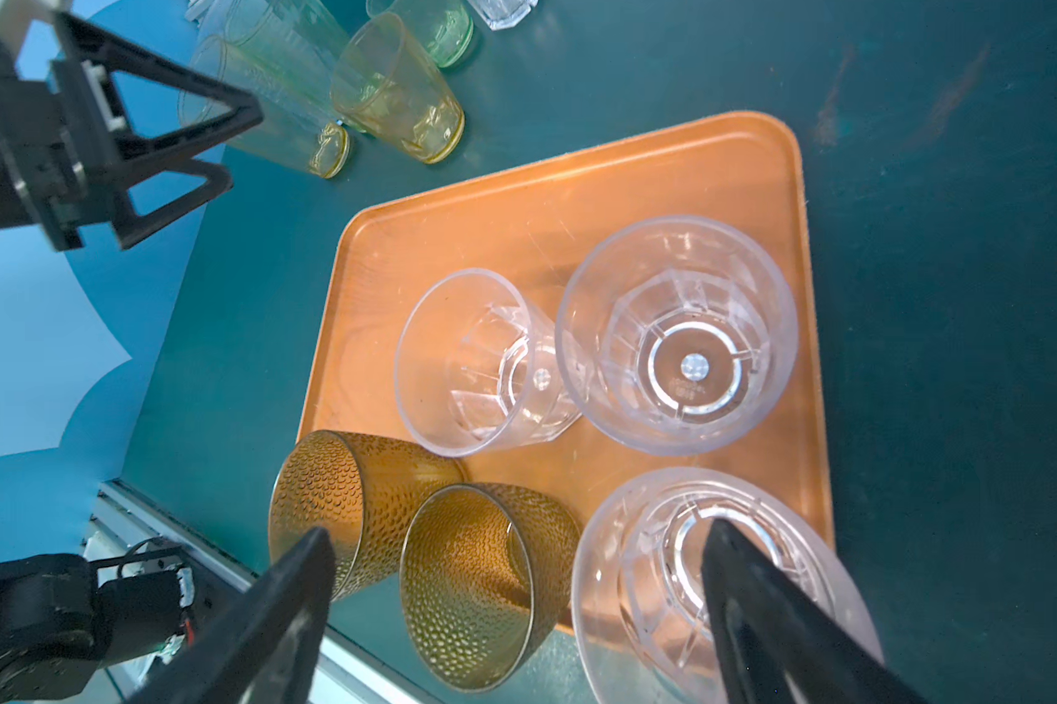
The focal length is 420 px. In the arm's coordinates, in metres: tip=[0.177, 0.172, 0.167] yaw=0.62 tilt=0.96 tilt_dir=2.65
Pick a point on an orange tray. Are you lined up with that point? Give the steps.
Orange tray: at (523, 220)
Going straight down, the gripper lands at: (609, 519)
Error right in the picture ~ -0.079 m
Error up in the picture ~ 0.183 m
Picture right, in the arm's axes = (cos(yaw), sin(yaw)) = (cos(0.62), sin(0.62)) = (0.814, 0.581)
Picture up, in the arm's axes = (-sin(yaw), cos(yaw)) = (-0.581, 0.814)
Move = error right * picture right + error up * picture up = -0.079 * (0.814, 0.581) + 0.183 * (-0.581, 0.814) = (-0.171, 0.103) m
Target = tip + move = (0.177, 0.172) + (-0.171, 0.103) = (0.006, 0.275) m
Length of the move = sqrt((-0.171)**2 + 0.103**2) = 0.200 m
Lined up (within 0.02 m)? 0.200 >= 0.02, so no
